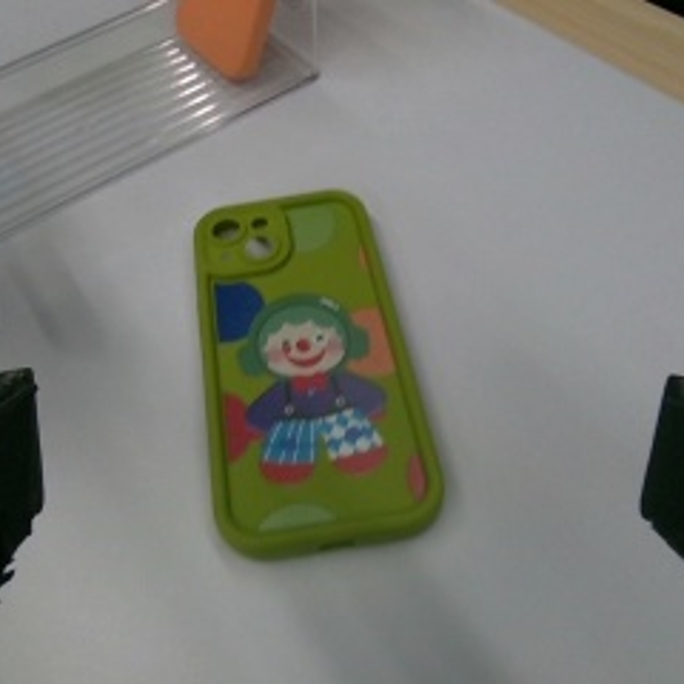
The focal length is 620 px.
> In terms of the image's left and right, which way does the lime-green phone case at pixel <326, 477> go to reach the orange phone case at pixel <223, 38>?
left
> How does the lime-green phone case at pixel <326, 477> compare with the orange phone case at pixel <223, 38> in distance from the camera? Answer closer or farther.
closer
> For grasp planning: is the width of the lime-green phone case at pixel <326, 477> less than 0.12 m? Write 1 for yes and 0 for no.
1
